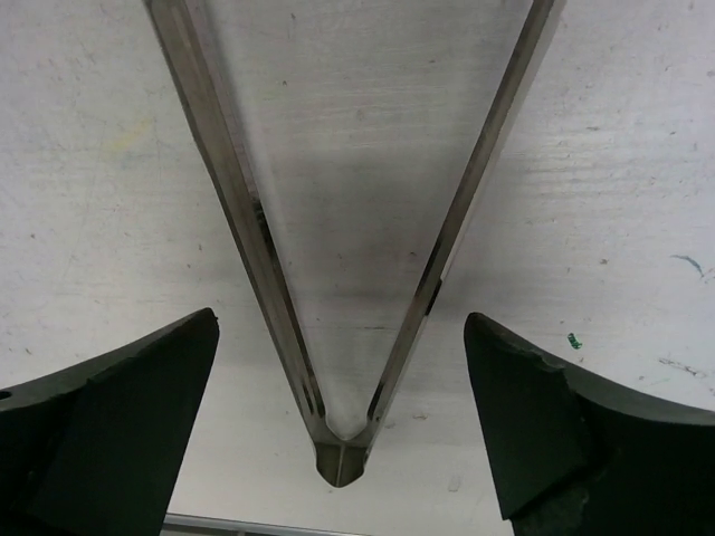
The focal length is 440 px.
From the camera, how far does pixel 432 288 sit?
15.9 centimetres

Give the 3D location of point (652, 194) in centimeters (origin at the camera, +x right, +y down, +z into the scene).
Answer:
(8.9, -2.4, 13.1)

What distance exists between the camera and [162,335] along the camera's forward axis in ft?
0.386

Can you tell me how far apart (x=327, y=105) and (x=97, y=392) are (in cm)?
9.7

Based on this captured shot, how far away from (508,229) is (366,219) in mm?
47

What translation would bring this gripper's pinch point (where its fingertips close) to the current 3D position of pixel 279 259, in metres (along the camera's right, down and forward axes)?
(-0.023, -0.022, 0.013)

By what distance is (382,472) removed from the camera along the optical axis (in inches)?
8.73

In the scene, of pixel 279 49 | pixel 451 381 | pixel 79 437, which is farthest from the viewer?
pixel 451 381

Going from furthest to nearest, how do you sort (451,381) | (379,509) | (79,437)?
1. (379,509)
2. (451,381)
3. (79,437)

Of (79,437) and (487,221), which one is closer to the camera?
(79,437)

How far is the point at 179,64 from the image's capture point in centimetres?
13.0

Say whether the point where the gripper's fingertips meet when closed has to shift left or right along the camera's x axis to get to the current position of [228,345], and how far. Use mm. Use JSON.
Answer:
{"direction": "left", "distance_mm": 50}

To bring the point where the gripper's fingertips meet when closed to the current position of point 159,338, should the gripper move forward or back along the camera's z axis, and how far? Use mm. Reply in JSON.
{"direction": "back", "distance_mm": 35}

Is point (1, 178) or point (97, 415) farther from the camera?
point (1, 178)

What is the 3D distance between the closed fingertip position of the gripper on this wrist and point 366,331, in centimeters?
2.7

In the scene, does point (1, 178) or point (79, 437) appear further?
point (1, 178)

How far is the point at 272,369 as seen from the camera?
0.193 metres

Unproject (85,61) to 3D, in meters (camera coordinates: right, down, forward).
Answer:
(-0.084, -0.066, 0.134)

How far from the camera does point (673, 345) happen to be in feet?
0.517

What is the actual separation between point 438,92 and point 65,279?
0.547ft

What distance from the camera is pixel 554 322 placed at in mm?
160

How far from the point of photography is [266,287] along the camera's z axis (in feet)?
0.557

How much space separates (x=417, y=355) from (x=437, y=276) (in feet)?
0.126

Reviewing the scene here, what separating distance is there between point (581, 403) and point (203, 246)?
135mm

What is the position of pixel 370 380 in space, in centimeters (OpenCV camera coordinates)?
(0.5, 4.5, 18.8)

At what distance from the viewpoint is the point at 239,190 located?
0.149 metres

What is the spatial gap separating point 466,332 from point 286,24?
11.0cm
